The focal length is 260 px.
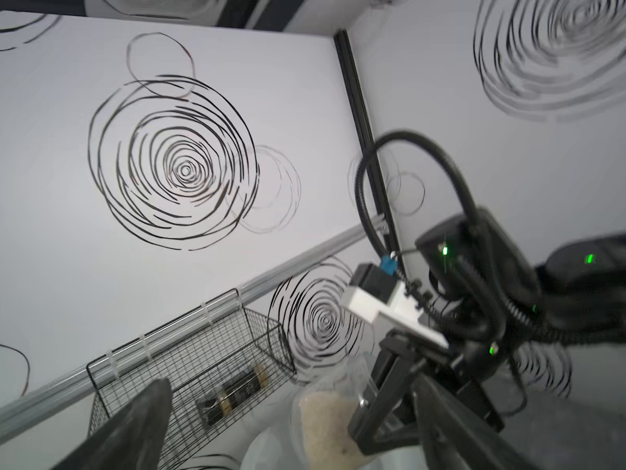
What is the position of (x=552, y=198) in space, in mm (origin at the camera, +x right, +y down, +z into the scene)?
(466, -67, 560)

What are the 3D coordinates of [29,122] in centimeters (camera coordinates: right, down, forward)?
(-43.3, -16.2, 36.2)

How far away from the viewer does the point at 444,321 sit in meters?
0.257

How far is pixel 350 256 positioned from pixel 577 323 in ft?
1.854

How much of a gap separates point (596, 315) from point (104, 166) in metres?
0.626

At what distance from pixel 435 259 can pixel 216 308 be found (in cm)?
40.0

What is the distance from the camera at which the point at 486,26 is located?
1.813 feet

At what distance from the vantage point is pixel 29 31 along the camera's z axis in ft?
1.197

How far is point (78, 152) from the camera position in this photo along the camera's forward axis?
1.303ft

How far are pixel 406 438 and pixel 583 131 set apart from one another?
22.88 inches

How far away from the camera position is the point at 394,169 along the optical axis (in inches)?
31.06

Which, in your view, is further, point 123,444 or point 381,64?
point 381,64

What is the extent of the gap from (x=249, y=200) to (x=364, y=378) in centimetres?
43.0

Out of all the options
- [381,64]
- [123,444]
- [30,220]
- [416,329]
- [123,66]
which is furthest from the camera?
[381,64]

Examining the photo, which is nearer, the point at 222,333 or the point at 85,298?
the point at 85,298

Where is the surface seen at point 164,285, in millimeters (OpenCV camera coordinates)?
(-281, 90, 468)

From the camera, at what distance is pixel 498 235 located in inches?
9.79

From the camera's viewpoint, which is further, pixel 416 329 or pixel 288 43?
pixel 288 43

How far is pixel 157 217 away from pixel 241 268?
194 millimetres

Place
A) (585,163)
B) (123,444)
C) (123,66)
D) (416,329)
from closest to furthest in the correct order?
(123,444) → (416,329) → (123,66) → (585,163)

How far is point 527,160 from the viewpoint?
0.569 meters

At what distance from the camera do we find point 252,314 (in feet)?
1.877

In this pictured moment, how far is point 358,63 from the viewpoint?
77.2cm
